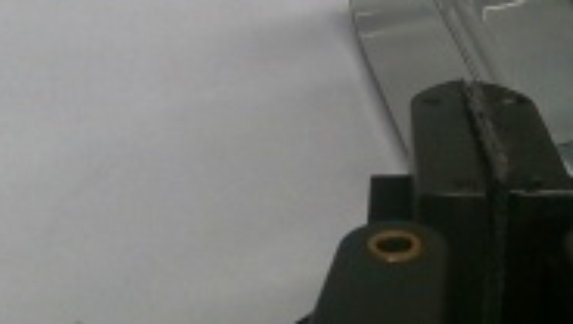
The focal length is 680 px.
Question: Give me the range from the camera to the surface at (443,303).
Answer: 6.3 cm

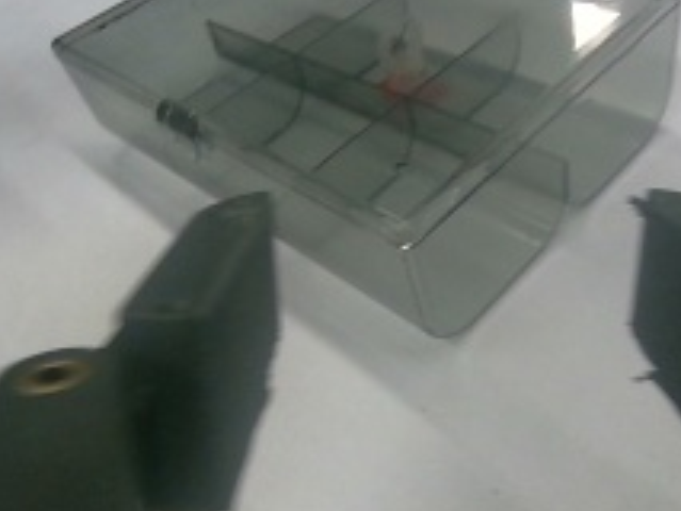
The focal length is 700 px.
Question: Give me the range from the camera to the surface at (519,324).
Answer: 18.6 cm

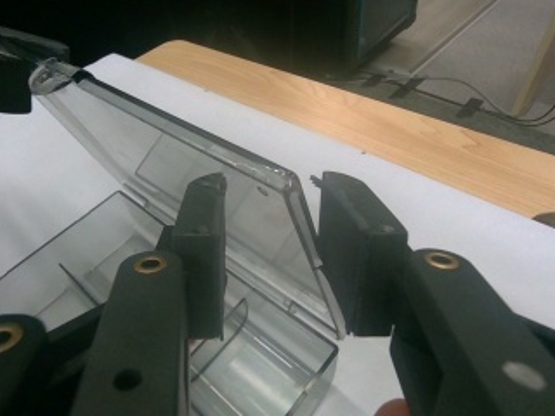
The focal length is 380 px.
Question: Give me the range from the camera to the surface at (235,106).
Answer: 39.5 cm

